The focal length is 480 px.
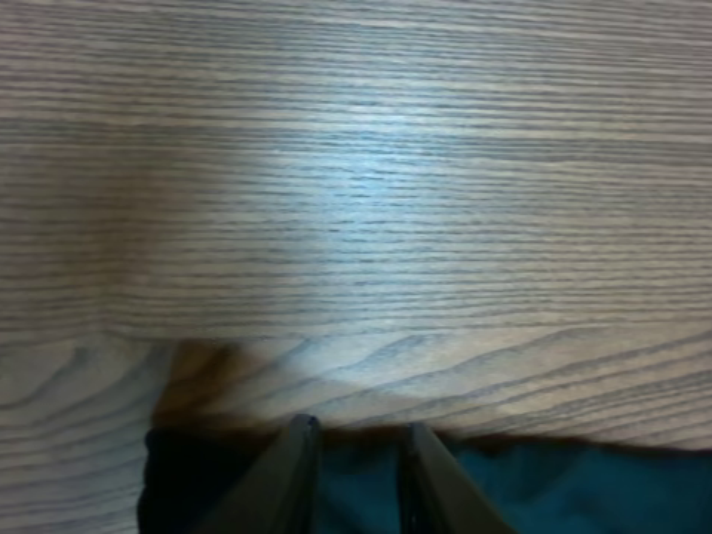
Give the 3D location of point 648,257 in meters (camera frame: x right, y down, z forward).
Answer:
(0.148, -0.005, 0.240)

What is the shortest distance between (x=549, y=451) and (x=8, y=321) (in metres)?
0.261

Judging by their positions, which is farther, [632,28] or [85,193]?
[632,28]

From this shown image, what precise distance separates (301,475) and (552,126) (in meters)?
0.196

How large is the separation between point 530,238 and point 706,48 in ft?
0.405

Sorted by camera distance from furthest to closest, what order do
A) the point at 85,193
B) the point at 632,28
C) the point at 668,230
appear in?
the point at 668,230 > the point at 632,28 > the point at 85,193

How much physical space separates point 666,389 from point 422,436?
0.778 ft

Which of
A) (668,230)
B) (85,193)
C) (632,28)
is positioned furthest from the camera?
(668,230)

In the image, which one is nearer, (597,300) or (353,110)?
(353,110)

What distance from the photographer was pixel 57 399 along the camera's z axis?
203 mm

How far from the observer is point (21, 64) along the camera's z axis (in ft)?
0.586

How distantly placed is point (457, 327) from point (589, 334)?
7.2 centimetres

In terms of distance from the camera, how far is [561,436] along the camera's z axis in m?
0.252

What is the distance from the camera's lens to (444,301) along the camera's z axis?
0.225 metres

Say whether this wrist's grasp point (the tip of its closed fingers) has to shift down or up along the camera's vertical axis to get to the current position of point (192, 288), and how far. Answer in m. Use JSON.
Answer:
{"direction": "up", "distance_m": 0.025}

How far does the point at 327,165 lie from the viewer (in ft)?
0.671

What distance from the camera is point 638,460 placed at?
0.865 feet

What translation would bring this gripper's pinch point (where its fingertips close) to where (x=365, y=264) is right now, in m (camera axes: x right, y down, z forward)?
(0.004, -0.035, 0.120)

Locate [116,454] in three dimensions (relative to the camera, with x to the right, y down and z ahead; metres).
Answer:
(-0.105, 0.083, 0.212)

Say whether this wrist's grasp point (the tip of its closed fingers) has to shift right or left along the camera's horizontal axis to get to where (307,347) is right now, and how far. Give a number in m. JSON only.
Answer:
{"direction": "left", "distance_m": 0.022}

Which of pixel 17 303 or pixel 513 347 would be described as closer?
pixel 17 303

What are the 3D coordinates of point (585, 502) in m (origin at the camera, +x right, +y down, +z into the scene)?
(0.125, 0.128, 0.258)

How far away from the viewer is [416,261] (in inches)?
8.64

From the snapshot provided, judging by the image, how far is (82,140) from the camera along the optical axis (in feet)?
0.613

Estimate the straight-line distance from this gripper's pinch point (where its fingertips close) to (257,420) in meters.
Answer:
0.138

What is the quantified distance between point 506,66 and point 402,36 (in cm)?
4.8

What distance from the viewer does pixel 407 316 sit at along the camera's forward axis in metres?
0.224
